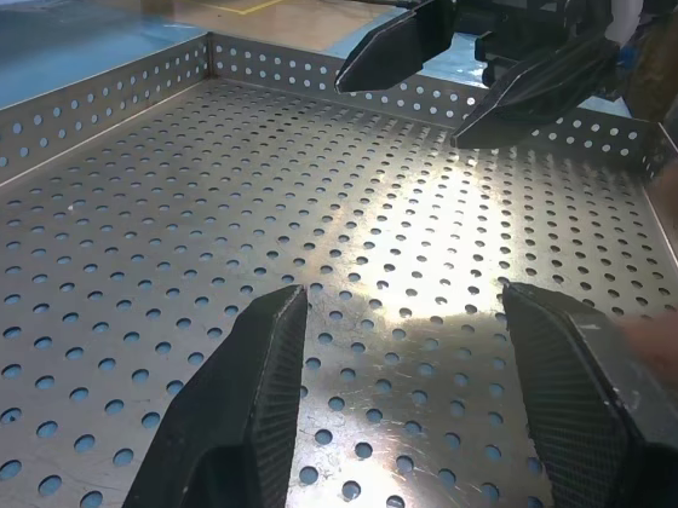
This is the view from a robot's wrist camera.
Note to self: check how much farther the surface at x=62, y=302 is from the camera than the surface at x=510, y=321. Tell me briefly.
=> About 10.8 cm.
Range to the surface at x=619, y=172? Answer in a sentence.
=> It's roughly 37.6 cm from the lens.
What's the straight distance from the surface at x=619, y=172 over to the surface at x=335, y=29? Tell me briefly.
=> Just about 43.8 cm.
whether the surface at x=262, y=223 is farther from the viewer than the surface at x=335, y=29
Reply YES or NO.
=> NO
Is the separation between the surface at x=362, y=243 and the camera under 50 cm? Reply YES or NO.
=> YES
